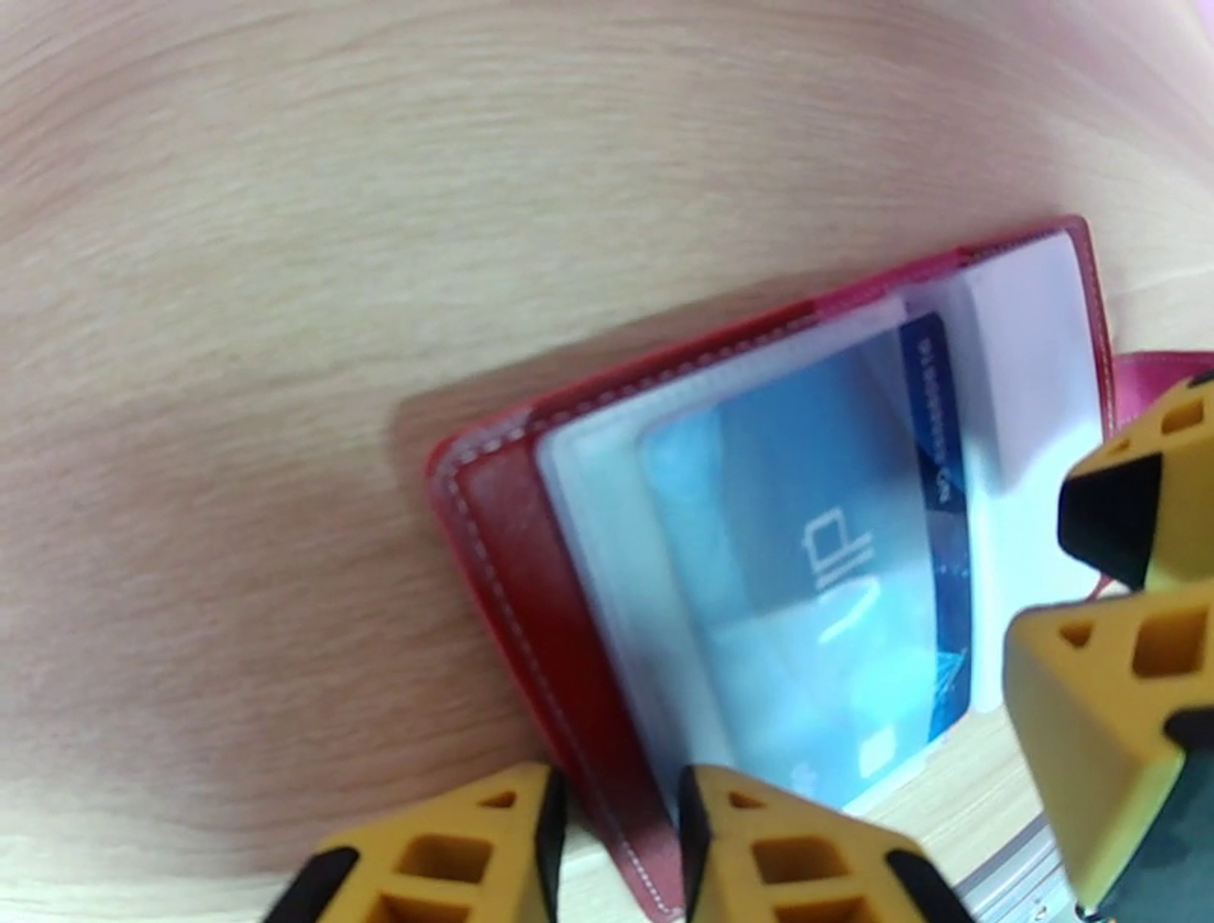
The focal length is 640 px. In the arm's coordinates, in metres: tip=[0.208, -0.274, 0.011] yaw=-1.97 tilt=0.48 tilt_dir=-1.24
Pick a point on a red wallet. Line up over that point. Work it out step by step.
Red wallet: pixel (490, 501)
Going straight down, the gripper lands at: (625, 786)
Error right in the image ≈ -0.019 m
Error up in the image ≈ 0.046 m
Image right, in the arm's axes = (cos(yaw), sin(yaw)) = (cos(-1.97), sin(-1.97)) = (-0.389, -0.921)
Image up, in the arm's axes = (-sin(yaw), cos(yaw)) = (0.921, -0.389)
Move = error right × image right + error up × image up = -0.019 × (-0.389, -0.921) + 0.046 × (0.921, -0.389) = (0.050, 0.000) m
New position = tip + move = (0.208, -0.274) + (0.050, 0.000) = (0.258, -0.274) m
Length of the move = √(0.050² + 0.000²) = 0.050 m
Lined up before moving (within 0.02 m)? 0.050 ≥ 0.02, so no
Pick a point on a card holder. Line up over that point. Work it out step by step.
Card holder: pixel (1014, 302)
Going straight down, the gripper lands at: (625, 786)
Error right in the image ≈ 0.080 m
Error up in the image ≈ 0.080 m
Image right, in the arm's axes = (cos(yaw), sin(yaw)) = (cos(-1.97), sin(-1.97)) = (-0.389, -0.921)
Image up, in the arm's axes = (-sin(yaw), cos(yaw)) = (0.921, -0.389)
Move = error right × image right + error up × image up = 0.080 × (-0.389, -0.921) + 0.080 × (0.921, -0.389) = (0.043, -0.105) m
New position = tip + move = (0.208, -0.274) + (0.043, -0.105) = (0.251, -0.379) m
Length of the move = √(0.043² + (-0.105)²) = 0.113 m
Lined up before moving (within 0.02 m)? 0.113 ≥ 0.02, so no
